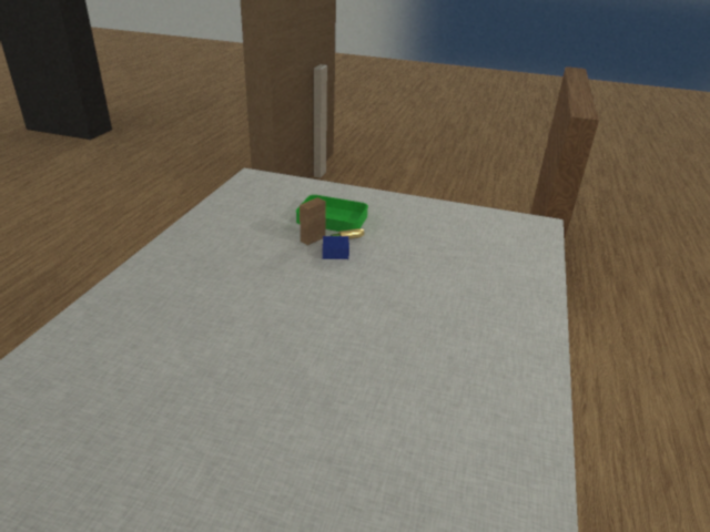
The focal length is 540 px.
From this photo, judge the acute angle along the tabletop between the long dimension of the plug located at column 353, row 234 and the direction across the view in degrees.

20

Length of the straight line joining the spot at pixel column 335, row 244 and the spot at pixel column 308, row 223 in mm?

49

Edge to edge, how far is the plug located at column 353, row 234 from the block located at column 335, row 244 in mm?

11

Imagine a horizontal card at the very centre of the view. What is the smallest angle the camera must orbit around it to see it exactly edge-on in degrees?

33

